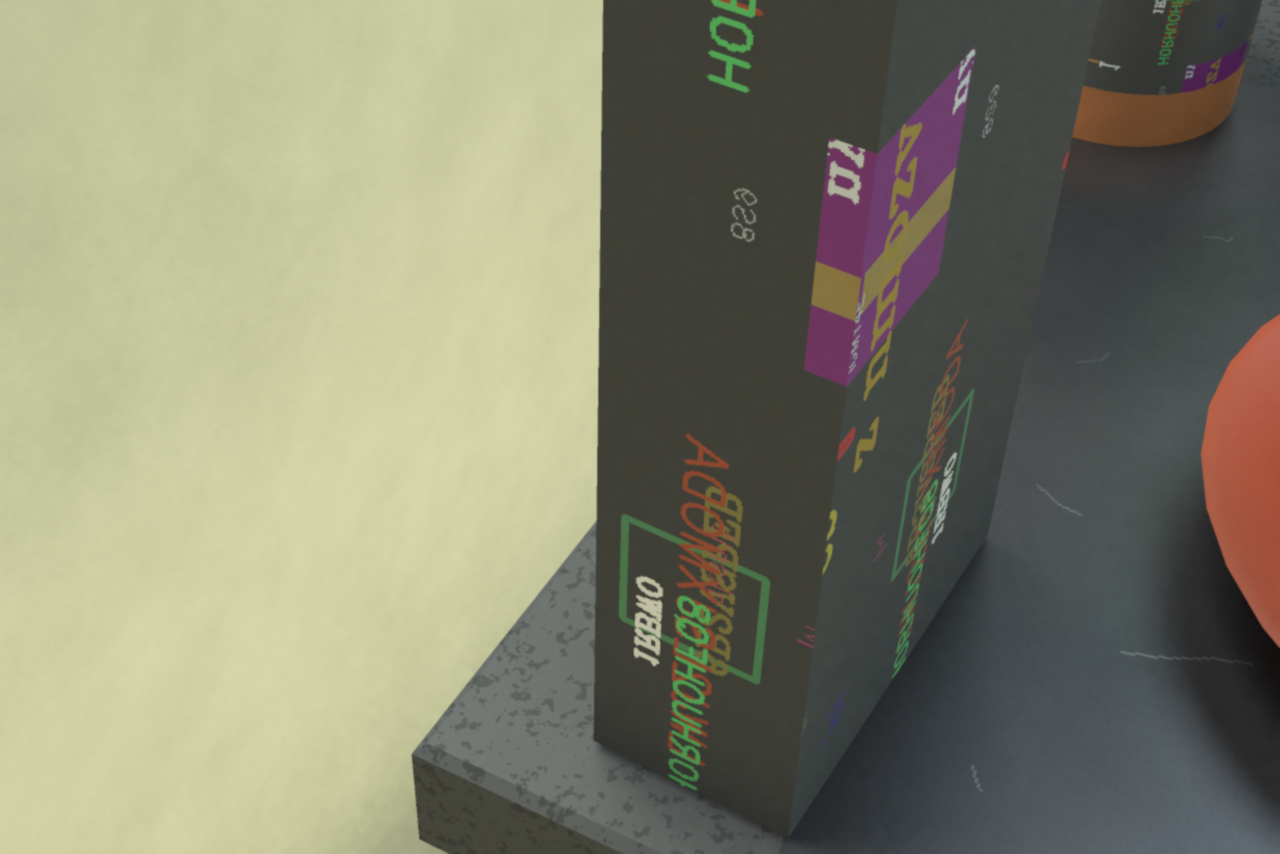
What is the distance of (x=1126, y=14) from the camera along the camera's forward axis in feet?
1.47

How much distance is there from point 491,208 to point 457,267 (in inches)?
1.33

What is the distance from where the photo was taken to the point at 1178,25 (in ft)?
1.47

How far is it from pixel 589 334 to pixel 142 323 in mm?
404

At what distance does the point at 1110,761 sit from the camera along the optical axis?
1.084 feet

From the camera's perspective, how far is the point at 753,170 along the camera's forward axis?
0.23 meters

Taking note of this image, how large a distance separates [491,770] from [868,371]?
11.3 cm

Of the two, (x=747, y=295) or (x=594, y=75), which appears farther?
(x=594, y=75)

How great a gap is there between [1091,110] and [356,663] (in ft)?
1.84

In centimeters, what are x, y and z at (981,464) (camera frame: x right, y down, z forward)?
(6.1, 0.7, 34.0)

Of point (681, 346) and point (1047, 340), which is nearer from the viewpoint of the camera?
point (681, 346)

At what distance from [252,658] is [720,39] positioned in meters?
0.65

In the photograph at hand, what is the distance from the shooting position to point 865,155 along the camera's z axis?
0.738ft

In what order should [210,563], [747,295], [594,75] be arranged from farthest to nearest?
[594,75] > [210,563] > [747,295]

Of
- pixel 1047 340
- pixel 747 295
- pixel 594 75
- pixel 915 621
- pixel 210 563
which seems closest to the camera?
pixel 747 295

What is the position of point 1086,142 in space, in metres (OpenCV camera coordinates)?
(0.110, -0.070, 0.471)

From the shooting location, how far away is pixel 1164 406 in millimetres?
399

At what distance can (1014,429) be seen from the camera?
0.39m

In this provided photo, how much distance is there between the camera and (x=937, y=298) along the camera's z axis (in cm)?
27.1

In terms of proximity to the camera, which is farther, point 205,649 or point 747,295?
point 205,649

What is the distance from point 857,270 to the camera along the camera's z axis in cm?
23.6

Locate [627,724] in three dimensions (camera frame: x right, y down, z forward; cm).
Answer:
(-0.2, 5.0, 32.1)

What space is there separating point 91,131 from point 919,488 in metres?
0.40
